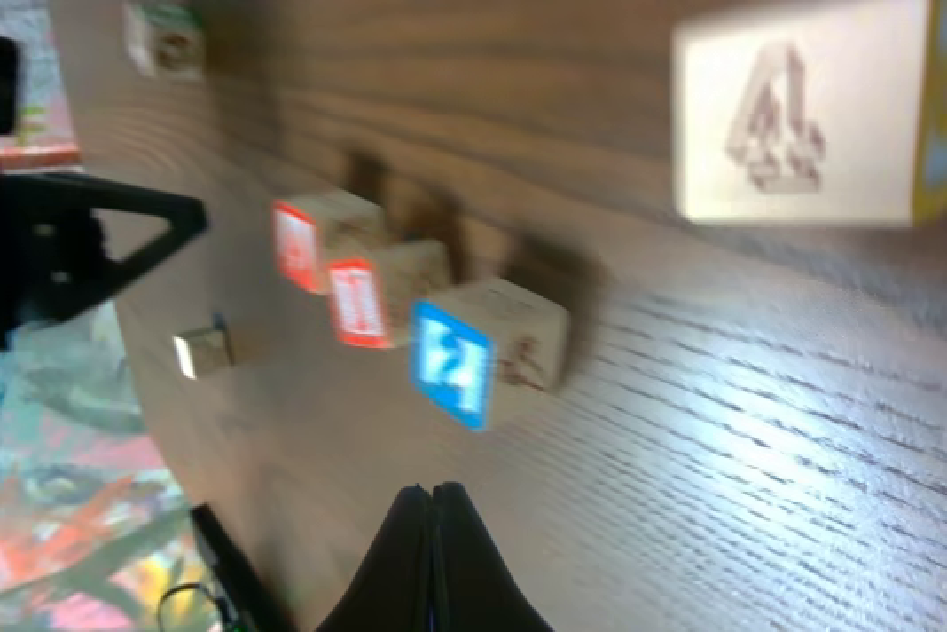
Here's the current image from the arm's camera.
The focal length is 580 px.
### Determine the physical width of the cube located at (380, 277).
Roughly 4.0 centimeters.

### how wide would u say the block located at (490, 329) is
4.2 centimeters wide.

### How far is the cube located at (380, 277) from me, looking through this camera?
It's roughly 17.8 centimeters from the lens.

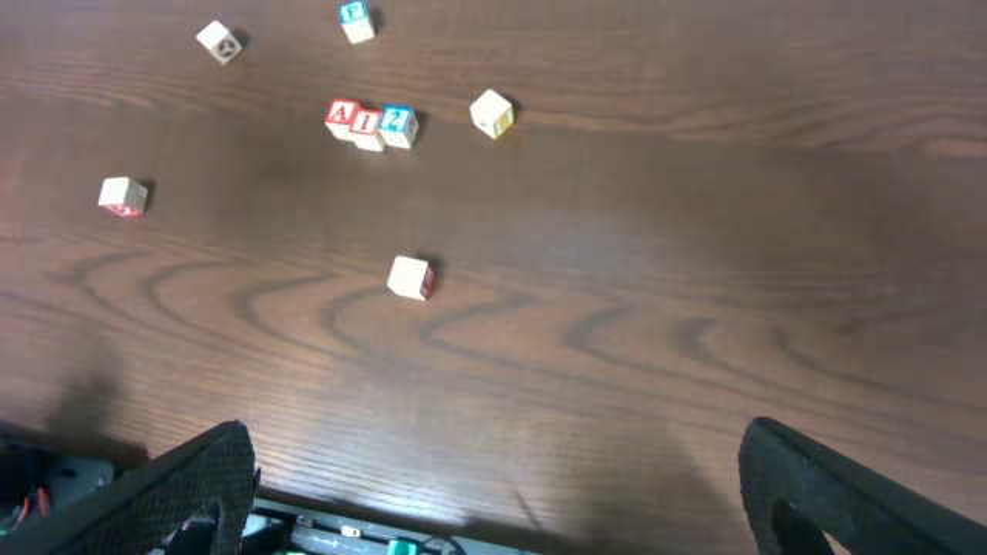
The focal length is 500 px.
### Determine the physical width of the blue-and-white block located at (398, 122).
Roughly 3.9 centimeters.

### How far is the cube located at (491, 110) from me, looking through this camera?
It's roughly 49.7 centimeters from the lens.

